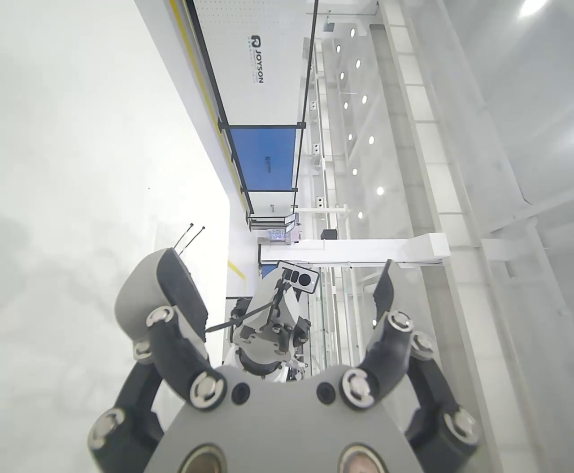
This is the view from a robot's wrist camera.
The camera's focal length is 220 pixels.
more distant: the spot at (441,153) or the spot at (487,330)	the spot at (441,153)
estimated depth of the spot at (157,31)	1.24 meters
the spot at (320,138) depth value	5.89 meters
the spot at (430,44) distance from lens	3.65 meters
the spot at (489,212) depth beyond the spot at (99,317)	2.80 meters
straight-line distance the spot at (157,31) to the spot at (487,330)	4.67 meters
